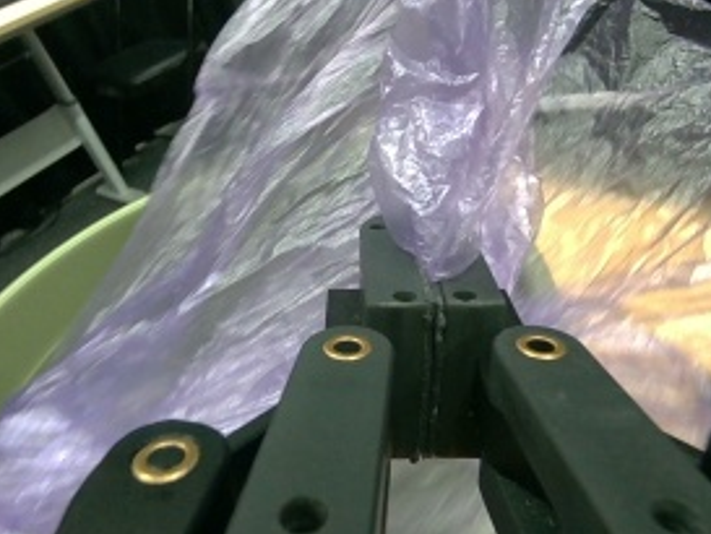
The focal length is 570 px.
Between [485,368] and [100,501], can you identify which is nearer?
[100,501]

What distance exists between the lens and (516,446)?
0.234 feet

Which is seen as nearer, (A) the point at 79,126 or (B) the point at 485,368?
(B) the point at 485,368

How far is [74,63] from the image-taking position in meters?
1.99

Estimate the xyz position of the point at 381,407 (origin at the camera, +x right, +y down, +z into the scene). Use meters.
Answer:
(0.003, 0.016, 0.064)

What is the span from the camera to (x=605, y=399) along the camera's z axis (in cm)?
6.4

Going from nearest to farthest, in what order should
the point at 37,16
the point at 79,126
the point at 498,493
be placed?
the point at 498,493 → the point at 37,16 → the point at 79,126

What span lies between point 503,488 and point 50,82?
81.28 inches

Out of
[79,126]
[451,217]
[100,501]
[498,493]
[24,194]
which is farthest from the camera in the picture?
[24,194]

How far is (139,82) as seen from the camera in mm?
1735

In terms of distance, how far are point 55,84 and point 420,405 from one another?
2042mm

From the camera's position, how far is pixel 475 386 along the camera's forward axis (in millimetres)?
84

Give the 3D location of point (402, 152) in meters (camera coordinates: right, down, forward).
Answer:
(0.008, -0.021, 0.101)

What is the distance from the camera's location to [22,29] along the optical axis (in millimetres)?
1375

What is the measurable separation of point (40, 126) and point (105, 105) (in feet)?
0.90

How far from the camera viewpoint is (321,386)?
0.222ft

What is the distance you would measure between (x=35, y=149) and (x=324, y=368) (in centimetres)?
207.3

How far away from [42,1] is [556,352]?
5.749 ft

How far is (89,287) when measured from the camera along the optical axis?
0.25 m

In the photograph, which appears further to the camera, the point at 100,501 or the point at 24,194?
the point at 24,194

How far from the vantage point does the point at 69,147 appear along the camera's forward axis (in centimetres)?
191.4

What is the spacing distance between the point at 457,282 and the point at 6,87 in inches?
85.23

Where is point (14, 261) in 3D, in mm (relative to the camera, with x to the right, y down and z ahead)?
(-1142, -18, 1902)
